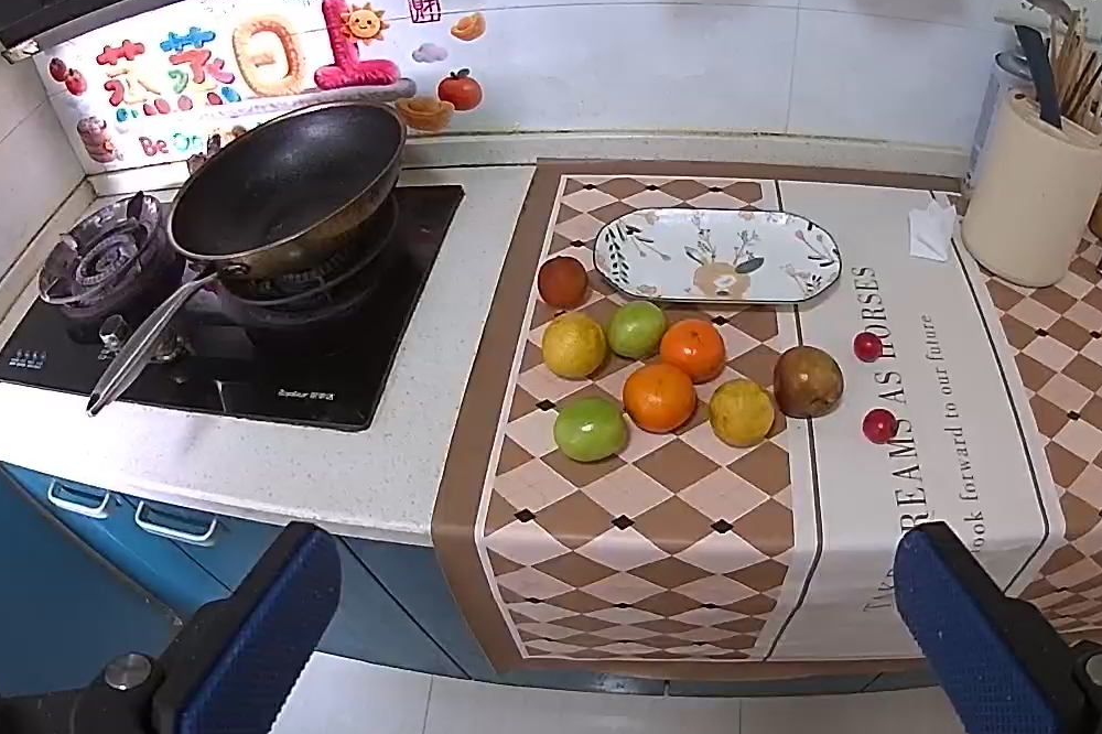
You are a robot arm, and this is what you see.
Moving leftward in the image from the wok, is the gripper heading away from or toward the small reddish fruit at x=458, y=89?
away from
To push the wok off the nearer of the photo's left and right edges, which side of it do I poke, left or right?
right
If pixels are streamed from the bottom row upward, does the green fruit at x=587, y=428 arrive after the wok?
no
A robot reported the small reddish fruit at x=458, y=89 as the more distant object compared with the green fruit at x=587, y=428. Was that report accurate?
yes
